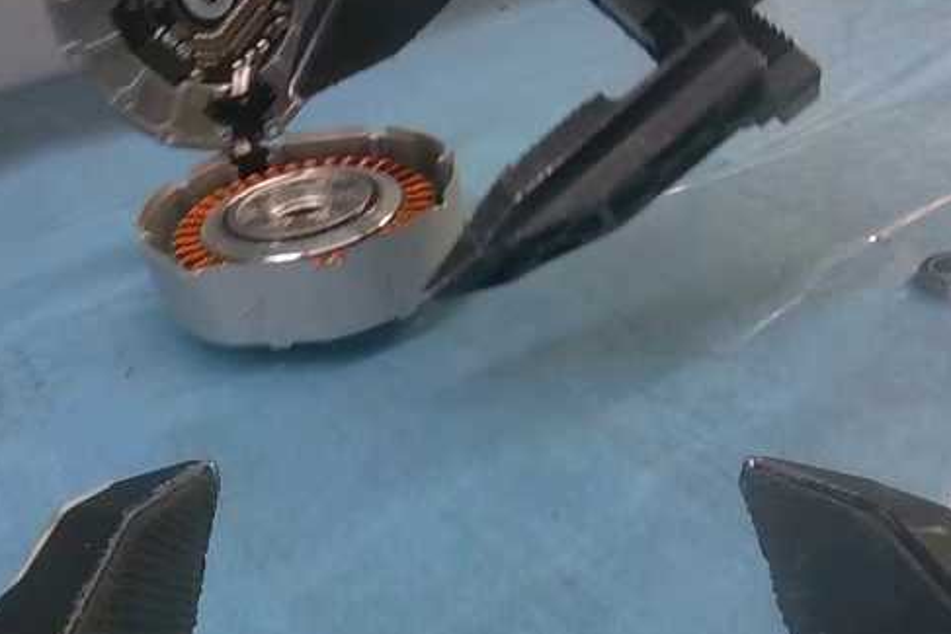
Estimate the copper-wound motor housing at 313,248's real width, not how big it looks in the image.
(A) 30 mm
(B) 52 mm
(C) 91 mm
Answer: (C) 91 mm
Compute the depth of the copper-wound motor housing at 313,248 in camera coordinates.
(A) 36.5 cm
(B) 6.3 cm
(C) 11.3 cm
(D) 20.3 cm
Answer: (D) 20.3 cm
